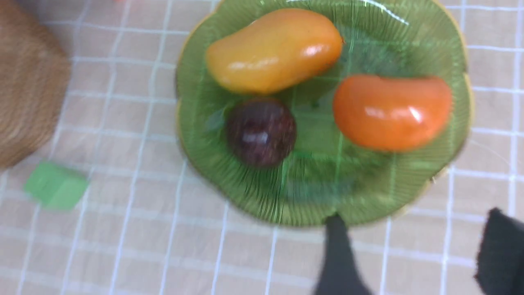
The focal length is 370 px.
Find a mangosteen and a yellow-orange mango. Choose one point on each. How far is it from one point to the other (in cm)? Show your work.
Mangosteen: at (260, 125), depth ≈ 29.4 cm
Yellow-orange mango: at (284, 48), depth ≈ 30.7 cm
Difference in the image plane ≈ 6.8 cm
Depth difference = 30.7 - 29.4 = 1.3 cm
Total distance = √(difference in the image plane² + depth difference²) = √(6.8² + 1.3²) = 6.9 cm
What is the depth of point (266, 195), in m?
0.332
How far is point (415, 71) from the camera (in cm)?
33.7
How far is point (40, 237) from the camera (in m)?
0.377
